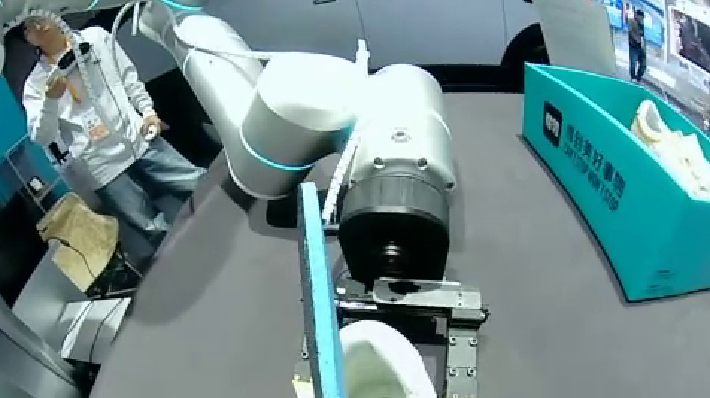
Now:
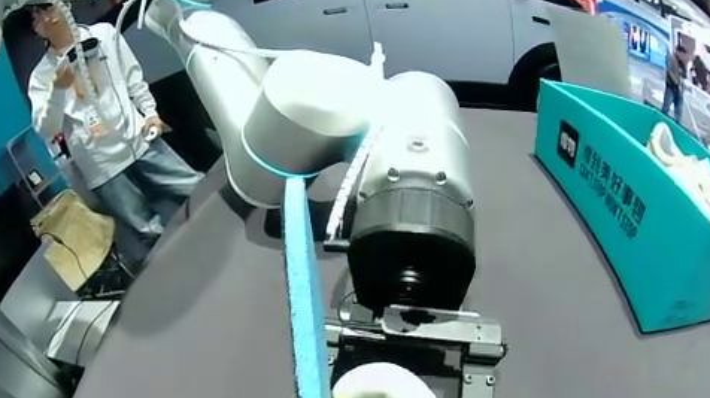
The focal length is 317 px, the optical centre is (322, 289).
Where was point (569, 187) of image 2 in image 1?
[554, 164]
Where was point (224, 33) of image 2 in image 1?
[217, 37]
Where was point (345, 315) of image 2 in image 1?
[341, 290]
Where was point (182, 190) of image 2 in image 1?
[184, 185]
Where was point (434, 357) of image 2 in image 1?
[426, 326]
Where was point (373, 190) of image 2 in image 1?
[361, 177]
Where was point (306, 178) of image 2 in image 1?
[302, 169]
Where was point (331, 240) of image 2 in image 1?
[327, 225]
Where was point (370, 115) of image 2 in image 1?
[358, 110]
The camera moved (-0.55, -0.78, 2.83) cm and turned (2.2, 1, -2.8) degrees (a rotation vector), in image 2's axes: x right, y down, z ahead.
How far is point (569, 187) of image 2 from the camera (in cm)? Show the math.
Match in image 1: (554, 164)
Lens distortion: too large to triangulate
Depth ≈ 32.3 cm
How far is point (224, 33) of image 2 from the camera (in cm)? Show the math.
Match in image 1: (217, 37)
Lens distortion: too large to triangulate
Depth ≈ 29.9 cm
